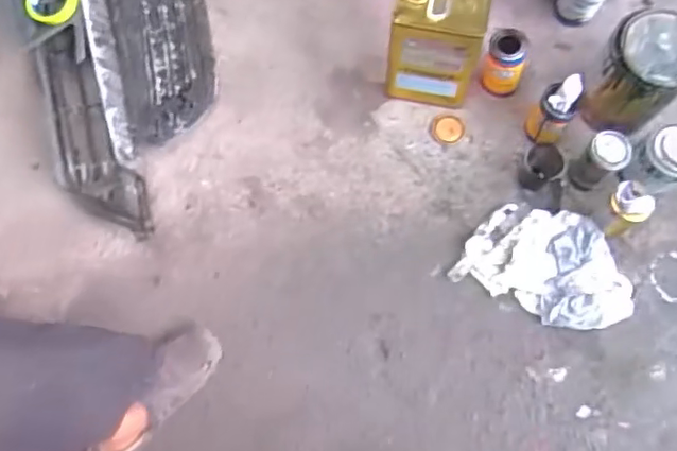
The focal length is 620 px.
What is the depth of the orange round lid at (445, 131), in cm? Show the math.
Edges: (429, 129), (464, 129)
True span ~ 7.1 cm
Span in pixels = 464 - 429 = 35 px
Depth = focal length * true span / span in pixels = 620 * 7.1 / 35 = 125.8 cm
